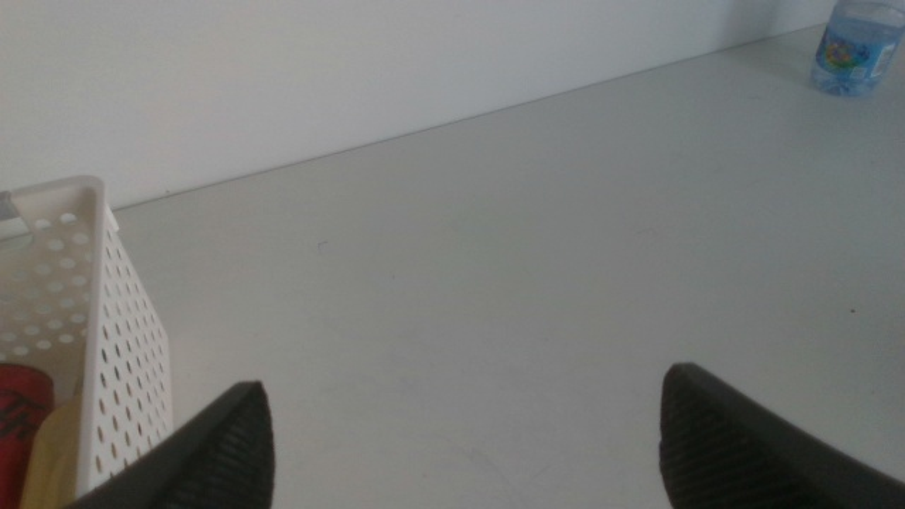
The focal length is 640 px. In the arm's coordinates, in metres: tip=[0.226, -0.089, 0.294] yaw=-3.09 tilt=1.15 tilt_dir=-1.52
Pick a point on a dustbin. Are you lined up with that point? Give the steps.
Dustbin: pixel (89, 332)
Going straight down, the gripper lands: below the picture
Offset right in the picture: about -0.183 m
Offset up in the picture: about 0.137 m
Picture right, in the arm's axes = (cos(yaw), sin(yaw)) = (cos(-3.09), sin(-3.09)) = (-0.999, -0.052)
Picture up, in the arm's axes = (-sin(yaw), cos(yaw)) = (0.052, -0.999)
Move = offset right * picture right + offset up * picture up = -0.183 * (-0.999, -0.052) + 0.137 * (0.052, -0.999) = (0.190, -0.127) m
Goal = tip + move = (0.226, -0.089) + (0.190, -0.127) = (0.416, -0.216) m
Length of the move = sqrt(0.190^2 + (-0.127)^2) = 0.229 m
Lined up (within 0.02 m)? 0.229 >= 0.02, so no
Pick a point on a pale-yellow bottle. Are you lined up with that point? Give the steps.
Pale-yellow bottle: pixel (57, 455)
Going straight down, the gripper lands: below the picture
Offset right in the picture: about -0.223 m
Offset up in the picture: about 0.112 m
Picture right, in the arm's axes = (cos(yaw), sin(yaw)) = (cos(-3.09), sin(-3.09)) = (-0.999, -0.052)
Picture up, in the arm's axes = (-sin(yaw), cos(yaw)) = (0.052, -0.999)
Move = offset right * picture right + offset up * picture up = -0.223 * (-0.999, -0.052) + 0.112 * (0.052, -0.999) = (0.229, -0.100) m
Goal = tip + move = (0.226, -0.089) + (0.229, -0.100) = (0.455, -0.189) m
Length of the move = sqrt(0.229^2 + (-0.100)^2) = 0.250 m
Lined up (within 0.02 m)? 0.250 >= 0.02, so no
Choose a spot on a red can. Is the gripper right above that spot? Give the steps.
Red can: pixel (21, 412)
Going straight down, the gripper lands: below the picture
Offset right in the picture: about -0.262 m
Offset up in the picture: about 0.145 m
Picture right, in the arm's axes = (cos(yaw), sin(yaw)) = (cos(-3.09), sin(-3.09)) = (-0.999, -0.052)
Picture up, in the arm's axes = (-sin(yaw), cos(yaw)) = (0.052, -0.999)
Move = offset right * picture right + offset up * picture up = -0.262 * (-0.999, -0.052) + 0.145 * (0.052, -0.999) = (0.269, -0.131) m
Goal = tip + move = (0.226, -0.089) + (0.269, -0.131) = (0.495, -0.220) m
Length of the move = sqrt(0.269^2 + (-0.131)^2) = 0.299 m
Lined up (within 0.02 m)? 0.299 >= 0.02, so no
